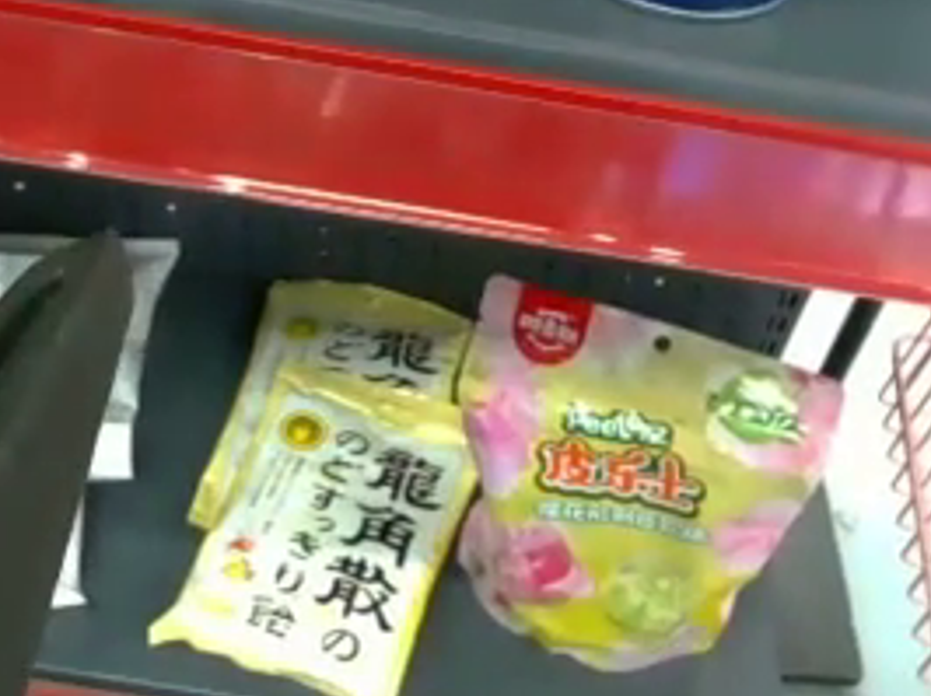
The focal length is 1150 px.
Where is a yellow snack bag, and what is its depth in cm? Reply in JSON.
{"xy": [323, 554], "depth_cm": 61.2}
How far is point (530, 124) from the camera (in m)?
0.275
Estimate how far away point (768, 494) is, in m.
0.522
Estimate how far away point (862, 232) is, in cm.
28.3
